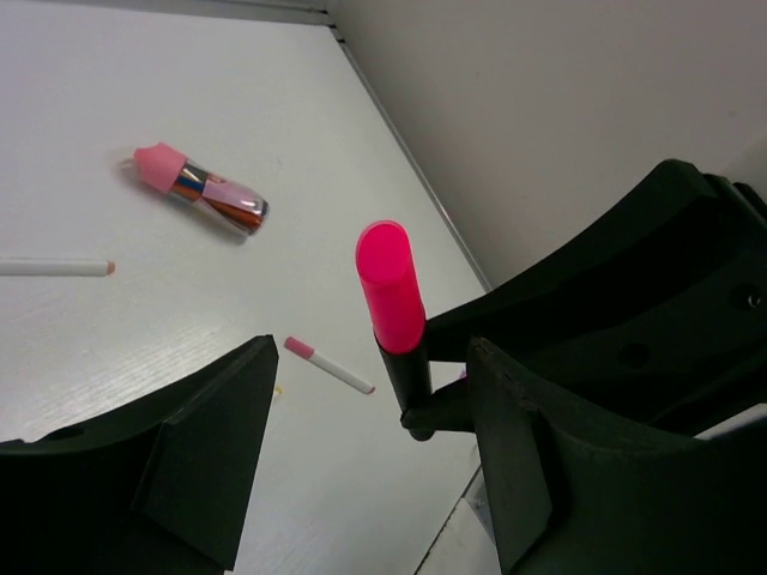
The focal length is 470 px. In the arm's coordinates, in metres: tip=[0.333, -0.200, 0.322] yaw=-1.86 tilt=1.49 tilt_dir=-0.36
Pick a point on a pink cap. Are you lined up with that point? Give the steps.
Pink cap: pixel (385, 258)
Where the gripper would land if it went straight down: (366, 346)
Error right in the picture ~ -0.016 m (measured parallel to the ground, though from here the point appears right of the landing spot)
Error up in the picture ~ 0.011 m
Picture right, in the arm's axes = (cos(yaw), sin(yaw)) = (cos(-1.86), sin(-1.86)) = (-0.285, -0.958)
Picture up, in the arm's axes = (-sin(yaw), cos(yaw)) = (0.958, -0.285)
Move = error right * picture right + error up * picture up = -0.016 * (-0.285, -0.958) + 0.011 * (0.958, -0.285) = (0.015, 0.012) m
Goal = tip + move = (0.333, -0.200) + (0.015, 0.012) = (0.348, -0.188) m
Length of the move = sqrt(0.015**2 + 0.012**2) = 0.019 m
Lined up (within 0.02 m)? 0.019 < 0.02, so yes
